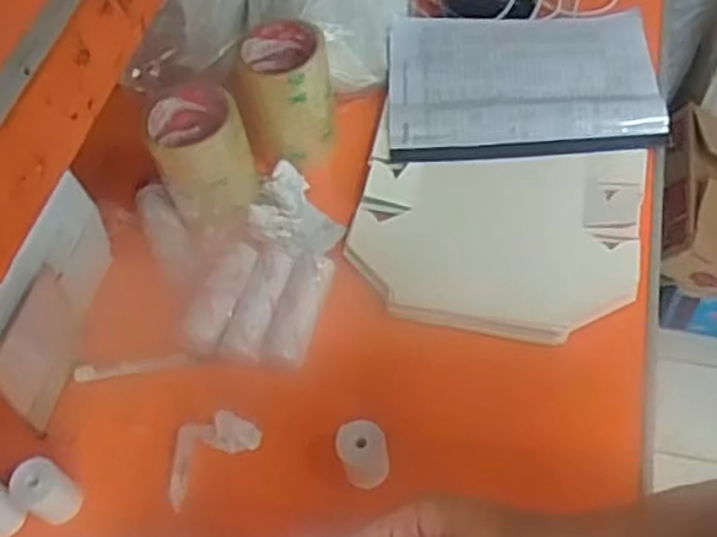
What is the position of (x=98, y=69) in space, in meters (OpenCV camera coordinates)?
(-0.148, -0.114, 0.437)

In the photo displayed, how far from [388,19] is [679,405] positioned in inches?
35.61

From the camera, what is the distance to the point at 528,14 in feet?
3.060

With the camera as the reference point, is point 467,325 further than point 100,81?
Yes

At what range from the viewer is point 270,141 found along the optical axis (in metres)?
0.804

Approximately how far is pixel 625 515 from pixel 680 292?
43.56 inches

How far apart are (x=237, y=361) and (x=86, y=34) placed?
357 mm

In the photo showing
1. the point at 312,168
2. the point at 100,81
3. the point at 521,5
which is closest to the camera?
the point at 100,81

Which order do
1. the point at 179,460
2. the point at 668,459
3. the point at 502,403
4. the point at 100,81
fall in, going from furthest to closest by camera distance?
the point at 668,459 → the point at 502,403 → the point at 179,460 → the point at 100,81

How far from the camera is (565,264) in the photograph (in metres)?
0.753

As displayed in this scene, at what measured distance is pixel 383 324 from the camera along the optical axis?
2.361ft

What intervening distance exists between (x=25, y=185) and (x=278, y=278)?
349 millimetres

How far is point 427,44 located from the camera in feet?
2.824

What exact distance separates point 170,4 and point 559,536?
0.662 meters

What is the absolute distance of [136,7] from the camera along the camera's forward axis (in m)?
0.462

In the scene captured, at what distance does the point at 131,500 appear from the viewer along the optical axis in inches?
26.15

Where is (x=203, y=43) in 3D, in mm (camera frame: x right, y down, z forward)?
(-170, -246, 837)

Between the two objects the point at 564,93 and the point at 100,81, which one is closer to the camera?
the point at 100,81

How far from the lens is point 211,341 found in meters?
0.690

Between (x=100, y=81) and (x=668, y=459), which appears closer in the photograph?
(x=100, y=81)

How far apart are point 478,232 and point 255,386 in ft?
0.881

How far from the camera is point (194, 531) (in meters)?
0.635

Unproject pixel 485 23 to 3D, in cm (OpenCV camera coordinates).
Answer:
(14.8, -28.6, 89.5)
